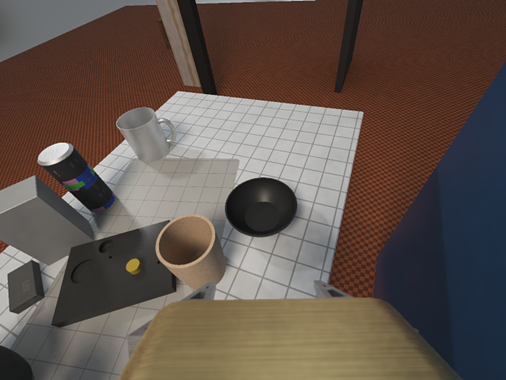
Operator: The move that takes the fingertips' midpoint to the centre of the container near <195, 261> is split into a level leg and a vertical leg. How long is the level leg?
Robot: 0.14 metres
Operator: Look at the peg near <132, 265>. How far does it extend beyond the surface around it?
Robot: 0.01 metres
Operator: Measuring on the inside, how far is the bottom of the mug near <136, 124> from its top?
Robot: 0.09 metres
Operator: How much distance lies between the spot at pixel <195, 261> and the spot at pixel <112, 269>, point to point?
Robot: 0.18 metres
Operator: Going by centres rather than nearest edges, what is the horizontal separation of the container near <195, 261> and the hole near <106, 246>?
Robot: 0.17 metres
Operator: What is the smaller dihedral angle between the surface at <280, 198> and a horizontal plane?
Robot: 47 degrees
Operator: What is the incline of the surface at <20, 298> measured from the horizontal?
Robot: 0 degrees
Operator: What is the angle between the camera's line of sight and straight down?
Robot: 40 degrees
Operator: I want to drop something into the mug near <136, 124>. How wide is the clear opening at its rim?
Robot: 0.08 metres
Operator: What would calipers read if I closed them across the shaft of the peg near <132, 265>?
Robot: 0.02 metres
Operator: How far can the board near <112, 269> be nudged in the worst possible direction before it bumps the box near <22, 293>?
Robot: 0.04 metres
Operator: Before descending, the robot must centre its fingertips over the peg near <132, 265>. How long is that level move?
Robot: 0.22 metres
